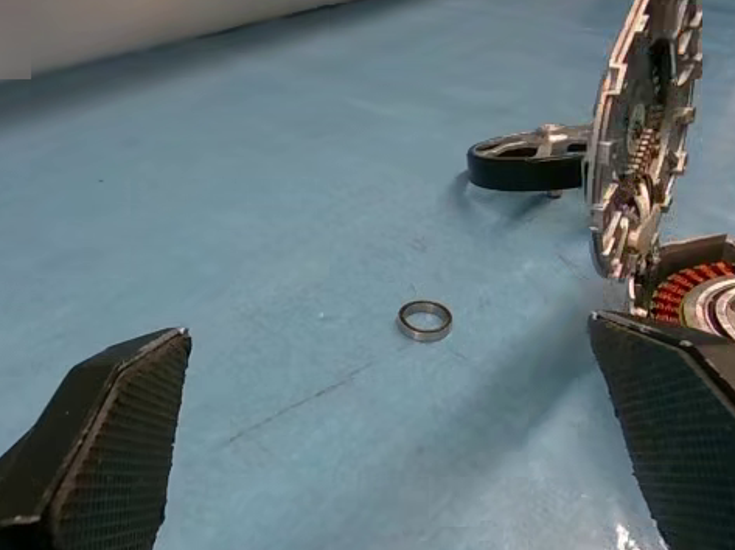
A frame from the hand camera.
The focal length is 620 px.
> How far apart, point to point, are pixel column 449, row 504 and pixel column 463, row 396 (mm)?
40 millimetres
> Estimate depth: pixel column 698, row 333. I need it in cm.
8.6 centimetres
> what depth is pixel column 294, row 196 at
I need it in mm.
306 millimetres
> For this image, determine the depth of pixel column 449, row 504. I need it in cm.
16.7 centimetres
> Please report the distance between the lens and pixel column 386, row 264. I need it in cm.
25.7 centimetres
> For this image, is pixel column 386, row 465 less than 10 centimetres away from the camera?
No
